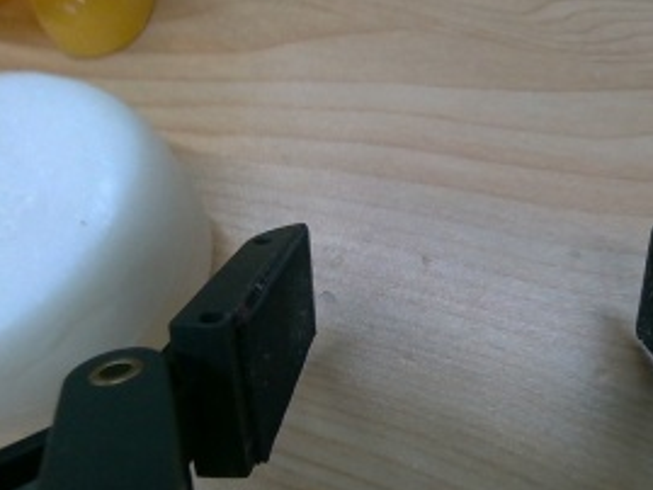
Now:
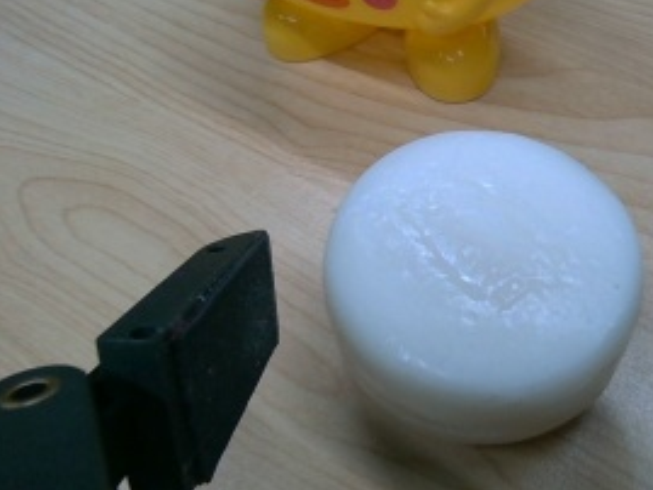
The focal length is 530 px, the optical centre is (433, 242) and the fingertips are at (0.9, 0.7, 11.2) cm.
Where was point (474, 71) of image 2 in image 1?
[105, 18]
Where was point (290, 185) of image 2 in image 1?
out of view
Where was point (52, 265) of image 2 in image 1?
out of view
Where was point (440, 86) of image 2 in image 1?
[71, 40]
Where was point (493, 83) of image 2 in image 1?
[143, 30]
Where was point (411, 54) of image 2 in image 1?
[36, 8]
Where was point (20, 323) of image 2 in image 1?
out of view
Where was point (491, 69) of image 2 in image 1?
[135, 14]
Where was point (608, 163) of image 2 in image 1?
[253, 96]
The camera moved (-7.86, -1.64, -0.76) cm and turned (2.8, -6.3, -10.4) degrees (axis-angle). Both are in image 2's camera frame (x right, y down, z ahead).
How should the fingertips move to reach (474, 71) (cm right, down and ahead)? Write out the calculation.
Match in image 1: (105, 18)
Lens distortion: small
With the camera's turn undone = (105, 18) rotated by (-2.8, 6.3, 10.4) degrees = (225, 13)
Shift in x = 225 - 474 = -249 px
Pixels from centre = 225 - 433 = -208 px
Depth = (focal length × move right - pixels from centre × move ahead) / shift = (530 × (-7.86) - (-208) × (-0.76)) / (-249) = (-4165.8 - 158.08) / (-249) = -4323.88 / (-249) = 17.4 cm
Right of the camera = (x - centre x) × depth / focal length = (474 - 433) × 17.4 / 530 = 1.3 cm
Down from the camera = (y - centre y) × depth / focal length = (71 - 242) × 17.4 / 530 = -5.6 cm
Offset = (right, down, depth) - fingertips = (1.3, -5.6, 17.4) - (0.9, 0.7, 11.2) = (0.4, -6.3, 6.2) cm
Is that point where the fingertips would close? no
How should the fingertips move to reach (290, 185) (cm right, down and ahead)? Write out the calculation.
Match in image 1: out of view, so can't triangulate
Depth by eye ≈ 16.0 cm
Right of the camera = (x - centre x) × depth / focal length = (290 - 433) × 16.0 / 530 = -4.3 cm
Down from the camera = (y - centre y) × depth / focal length = (185 - 242) × 16.0 / 530 = -1.7 cm
Offset = (right, down, depth) - fingertips = (-4.3, -1.7, 16.0) - (0.9, 0.7, 11.2) = (-5.2, -2.4, 4.8) cm
Is that point where the fingertips would close? no
